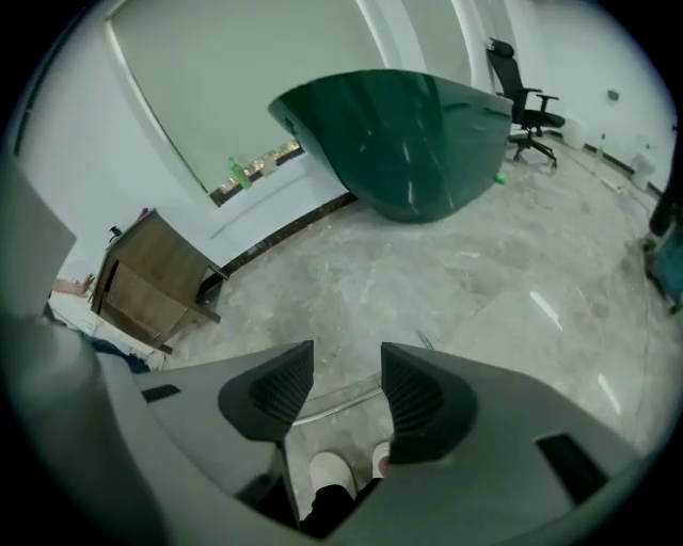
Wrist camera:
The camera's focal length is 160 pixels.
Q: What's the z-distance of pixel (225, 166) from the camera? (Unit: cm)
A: 84.2 cm.
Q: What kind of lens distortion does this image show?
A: Fisheye-style curved distortion.
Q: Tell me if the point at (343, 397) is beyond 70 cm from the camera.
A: No
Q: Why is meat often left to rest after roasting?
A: Resting helps the meat keep more of its juices when it is sliced.
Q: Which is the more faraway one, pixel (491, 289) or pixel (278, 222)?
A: The more distant is pixel (278, 222).
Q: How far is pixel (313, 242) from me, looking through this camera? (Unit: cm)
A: Around 98.2 cm.
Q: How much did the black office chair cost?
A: The photo can't tell.
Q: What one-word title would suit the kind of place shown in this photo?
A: Room
